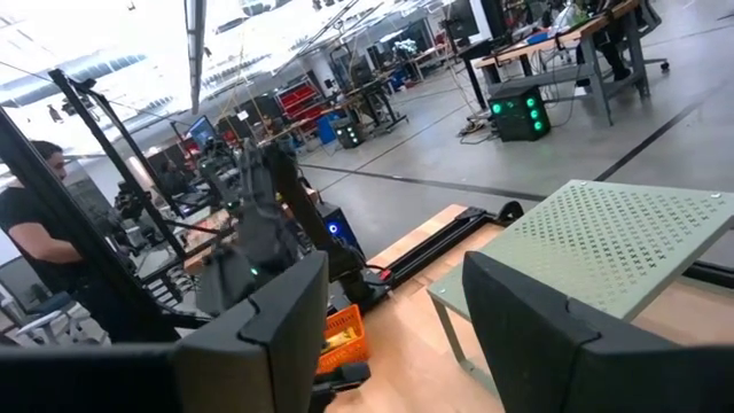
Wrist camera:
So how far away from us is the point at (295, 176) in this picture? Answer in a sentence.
The distance from the camera to the point at (295, 176) is 0.68 meters.
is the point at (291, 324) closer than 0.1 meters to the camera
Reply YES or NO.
YES
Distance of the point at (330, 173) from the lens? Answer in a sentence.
The point at (330, 173) has a depth from the camera of 5.71 meters.
